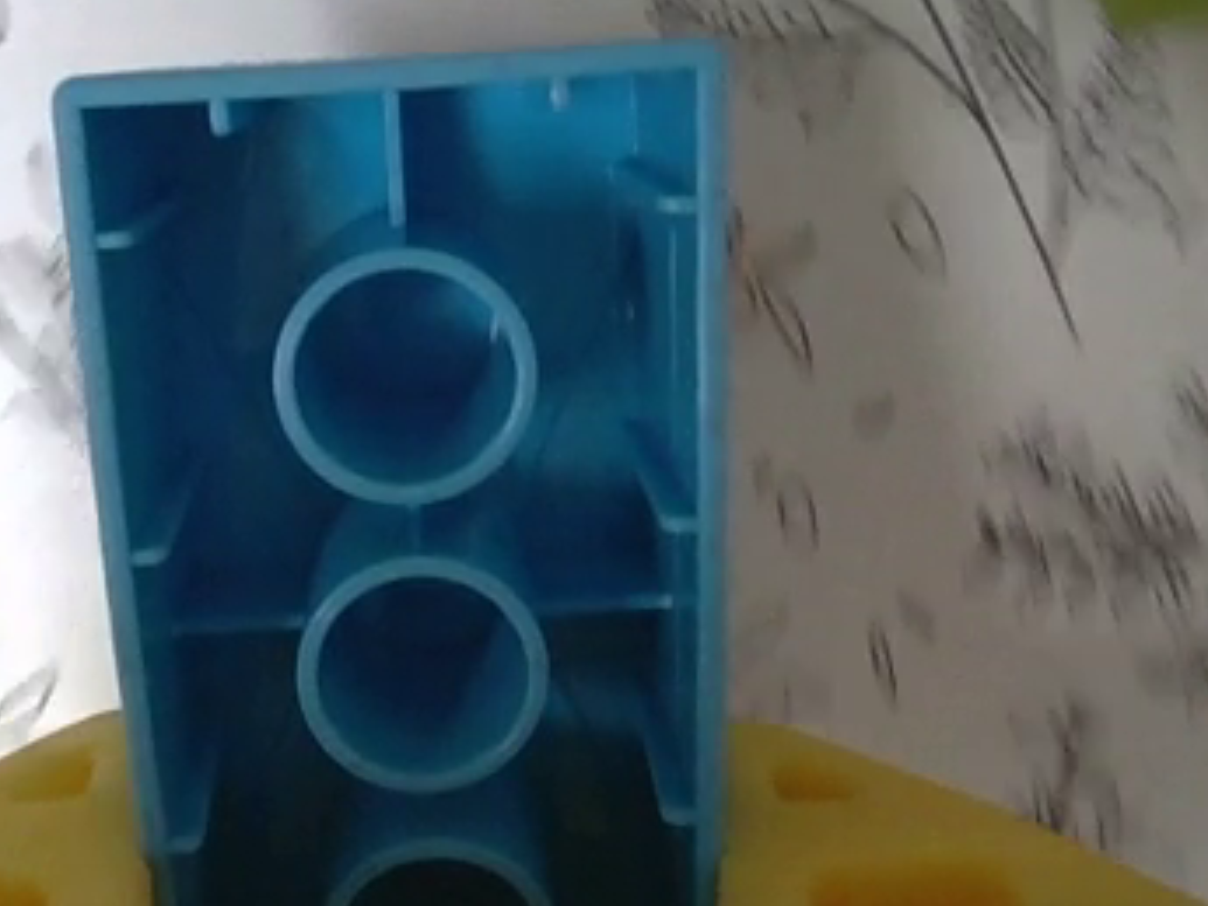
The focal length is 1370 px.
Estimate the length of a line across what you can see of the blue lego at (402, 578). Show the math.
True size: about 3.1 cm
Opposite edges: (110, 578), (719, 578)
Size in the image = 719 - 110 = 609 px
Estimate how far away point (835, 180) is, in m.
0.104
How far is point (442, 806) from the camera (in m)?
0.075
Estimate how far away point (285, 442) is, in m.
0.085
